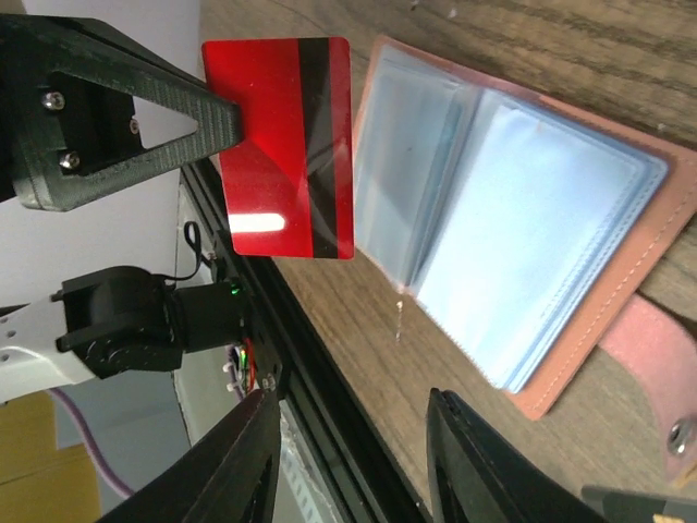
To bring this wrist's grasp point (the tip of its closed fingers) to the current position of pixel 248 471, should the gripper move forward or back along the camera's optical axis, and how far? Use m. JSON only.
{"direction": "back", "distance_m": 0.021}

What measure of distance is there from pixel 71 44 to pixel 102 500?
3.700 meters

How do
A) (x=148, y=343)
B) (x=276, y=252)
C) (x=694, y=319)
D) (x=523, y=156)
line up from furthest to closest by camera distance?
1. (x=148, y=343)
2. (x=276, y=252)
3. (x=523, y=156)
4. (x=694, y=319)

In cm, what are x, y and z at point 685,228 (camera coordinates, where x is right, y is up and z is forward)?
(9.4, 0.9, 11.6)

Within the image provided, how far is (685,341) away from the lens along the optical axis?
0.388 ft

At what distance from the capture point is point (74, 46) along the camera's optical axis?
0.454 feet

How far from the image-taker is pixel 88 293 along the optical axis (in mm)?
346

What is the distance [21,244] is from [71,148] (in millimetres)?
564

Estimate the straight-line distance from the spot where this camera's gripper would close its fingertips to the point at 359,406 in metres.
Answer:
0.192

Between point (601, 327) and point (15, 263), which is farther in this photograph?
point (15, 263)

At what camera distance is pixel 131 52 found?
155mm

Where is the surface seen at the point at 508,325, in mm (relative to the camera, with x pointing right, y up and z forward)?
(60, -24, 158)

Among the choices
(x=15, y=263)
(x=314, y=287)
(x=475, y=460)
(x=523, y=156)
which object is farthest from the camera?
(x=15, y=263)

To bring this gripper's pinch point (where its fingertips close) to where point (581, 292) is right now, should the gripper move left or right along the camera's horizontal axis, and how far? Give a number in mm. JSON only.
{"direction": "right", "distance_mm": 73}

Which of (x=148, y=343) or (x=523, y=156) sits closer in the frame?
(x=523, y=156)

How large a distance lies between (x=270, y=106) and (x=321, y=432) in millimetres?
251

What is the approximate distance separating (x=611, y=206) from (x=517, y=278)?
40 mm

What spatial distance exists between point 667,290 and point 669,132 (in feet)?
0.146

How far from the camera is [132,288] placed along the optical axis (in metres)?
0.354

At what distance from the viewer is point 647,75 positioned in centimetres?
12.0

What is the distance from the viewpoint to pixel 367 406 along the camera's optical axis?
0.268 meters

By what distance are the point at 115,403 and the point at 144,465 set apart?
593mm

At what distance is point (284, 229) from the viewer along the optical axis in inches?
6.77

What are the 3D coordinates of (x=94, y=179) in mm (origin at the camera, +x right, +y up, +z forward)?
(-95, 31, 158)

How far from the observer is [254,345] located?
400 mm

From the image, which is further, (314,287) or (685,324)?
(314,287)

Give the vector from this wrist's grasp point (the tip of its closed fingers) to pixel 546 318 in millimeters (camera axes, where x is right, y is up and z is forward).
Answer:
(67, 15, 50)
